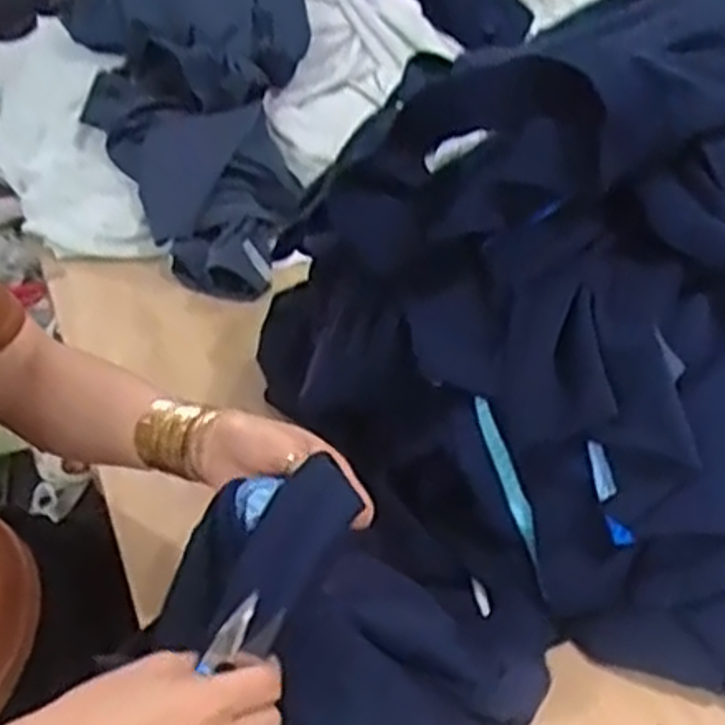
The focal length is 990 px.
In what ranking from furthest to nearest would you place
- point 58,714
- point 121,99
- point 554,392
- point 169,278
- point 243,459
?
point 121,99, point 169,278, point 554,392, point 243,459, point 58,714

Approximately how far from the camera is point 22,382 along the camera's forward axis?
716 mm

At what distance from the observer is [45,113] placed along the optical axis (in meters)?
1.320

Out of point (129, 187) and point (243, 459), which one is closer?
point (243, 459)

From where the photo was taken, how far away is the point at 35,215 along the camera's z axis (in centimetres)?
120.0

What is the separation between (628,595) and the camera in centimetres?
64.0

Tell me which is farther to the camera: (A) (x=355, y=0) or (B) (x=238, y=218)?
(A) (x=355, y=0)

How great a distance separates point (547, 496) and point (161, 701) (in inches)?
11.68

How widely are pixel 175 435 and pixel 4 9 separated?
32.0 centimetres

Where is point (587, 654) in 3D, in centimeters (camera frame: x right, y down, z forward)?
(15.0, 19.6, 66.1)

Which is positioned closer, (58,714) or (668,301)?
(58,714)

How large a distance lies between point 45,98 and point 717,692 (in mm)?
1083

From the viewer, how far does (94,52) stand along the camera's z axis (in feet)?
4.411

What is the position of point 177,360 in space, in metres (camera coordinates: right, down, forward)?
(-0.187, -0.001, 1.004)

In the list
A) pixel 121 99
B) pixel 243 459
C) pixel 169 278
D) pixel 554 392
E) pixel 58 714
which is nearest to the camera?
pixel 58 714

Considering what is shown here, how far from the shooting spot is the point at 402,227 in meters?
0.716

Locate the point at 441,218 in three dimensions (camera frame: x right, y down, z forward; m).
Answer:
(0.055, -0.099, 0.694)

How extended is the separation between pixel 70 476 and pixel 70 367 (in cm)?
64.6

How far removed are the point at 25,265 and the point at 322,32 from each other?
0.614m

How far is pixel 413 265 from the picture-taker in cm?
71.0

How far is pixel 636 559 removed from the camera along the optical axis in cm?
63.6

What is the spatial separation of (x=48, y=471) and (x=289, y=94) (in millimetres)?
601

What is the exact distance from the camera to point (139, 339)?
3.407ft
